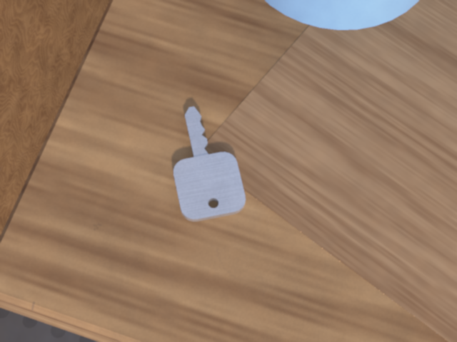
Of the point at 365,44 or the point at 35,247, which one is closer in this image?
the point at 35,247

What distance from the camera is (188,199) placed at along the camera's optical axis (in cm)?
29.1

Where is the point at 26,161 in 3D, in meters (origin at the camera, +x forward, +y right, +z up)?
(0.914, -0.239, 0.011)

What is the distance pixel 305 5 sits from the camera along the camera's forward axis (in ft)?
1.027

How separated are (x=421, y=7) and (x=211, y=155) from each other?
0.114 meters

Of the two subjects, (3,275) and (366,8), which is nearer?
(3,275)

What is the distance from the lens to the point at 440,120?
0.310m

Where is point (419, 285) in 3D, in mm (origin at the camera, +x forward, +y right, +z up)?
(285, 71, -42)

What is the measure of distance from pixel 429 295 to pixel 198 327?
3.37 inches

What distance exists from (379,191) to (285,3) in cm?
8.7

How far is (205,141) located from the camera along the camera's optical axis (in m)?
0.301

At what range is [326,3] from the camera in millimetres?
308

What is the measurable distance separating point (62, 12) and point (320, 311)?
2.213 ft

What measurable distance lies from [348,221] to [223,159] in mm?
53

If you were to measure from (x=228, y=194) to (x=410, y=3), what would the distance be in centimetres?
11.4

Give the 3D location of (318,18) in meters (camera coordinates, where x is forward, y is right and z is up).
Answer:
(0.318, 0.037, 0.063)

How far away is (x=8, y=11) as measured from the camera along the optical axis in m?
0.736

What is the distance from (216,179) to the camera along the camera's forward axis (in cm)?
29.5

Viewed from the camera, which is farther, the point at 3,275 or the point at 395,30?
the point at 395,30

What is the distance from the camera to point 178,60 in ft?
1.039

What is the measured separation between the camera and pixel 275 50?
0.320 meters
